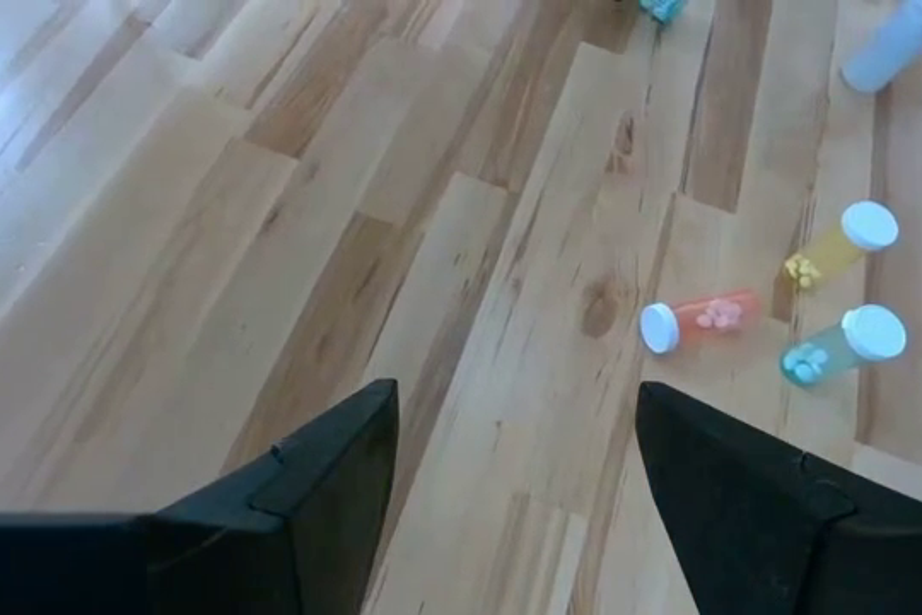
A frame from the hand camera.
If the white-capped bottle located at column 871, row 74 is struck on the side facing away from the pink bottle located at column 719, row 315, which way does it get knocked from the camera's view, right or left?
Left.
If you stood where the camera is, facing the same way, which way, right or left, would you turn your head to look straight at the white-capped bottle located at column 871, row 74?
Right.
